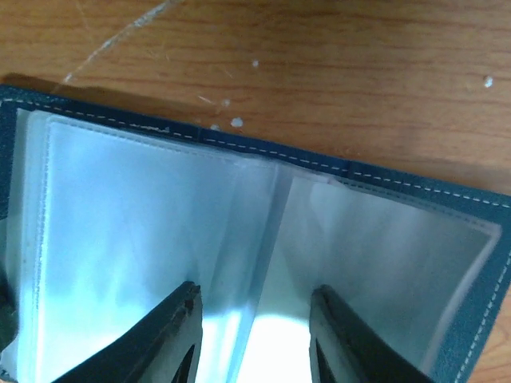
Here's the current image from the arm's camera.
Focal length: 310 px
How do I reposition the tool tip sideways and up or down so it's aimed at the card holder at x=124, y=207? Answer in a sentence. Depth aside, aligning with the card holder needs a move of 0.037 m to the left and 0.029 m up.
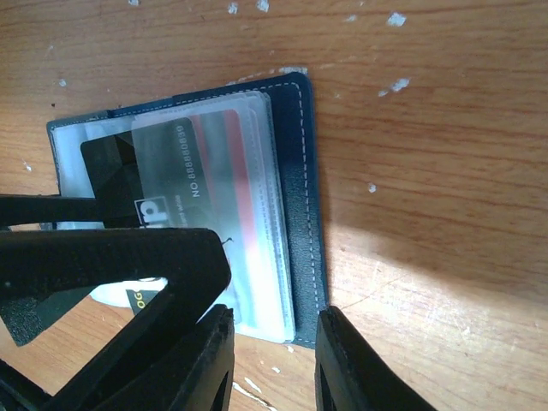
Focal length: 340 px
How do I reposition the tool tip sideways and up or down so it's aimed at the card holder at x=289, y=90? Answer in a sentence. Depth aside, aligning with the card holder needs a move of 0.003 m to the right and 0.055 m up.
